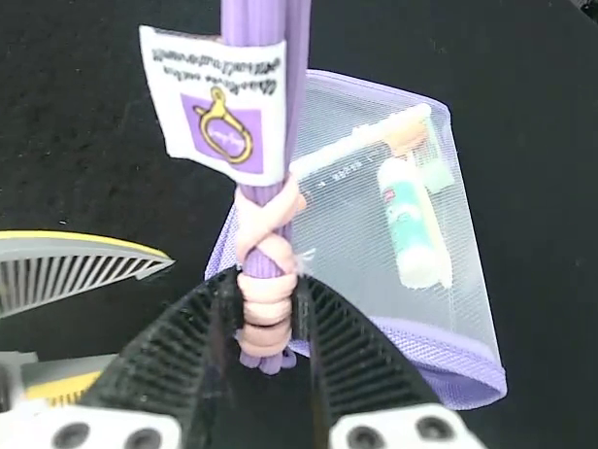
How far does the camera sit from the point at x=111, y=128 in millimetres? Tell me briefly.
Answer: 298 mm.
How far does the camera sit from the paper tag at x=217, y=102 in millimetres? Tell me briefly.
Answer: 89 mm.
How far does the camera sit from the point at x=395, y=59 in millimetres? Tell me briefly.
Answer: 328 mm.
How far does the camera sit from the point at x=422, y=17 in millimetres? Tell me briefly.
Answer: 333 mm.
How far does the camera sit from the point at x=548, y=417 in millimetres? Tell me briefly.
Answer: 330 mm.
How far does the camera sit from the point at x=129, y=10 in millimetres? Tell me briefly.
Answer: 303 mm.
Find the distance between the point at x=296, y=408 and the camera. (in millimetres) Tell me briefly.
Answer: Depth: 306 mm.
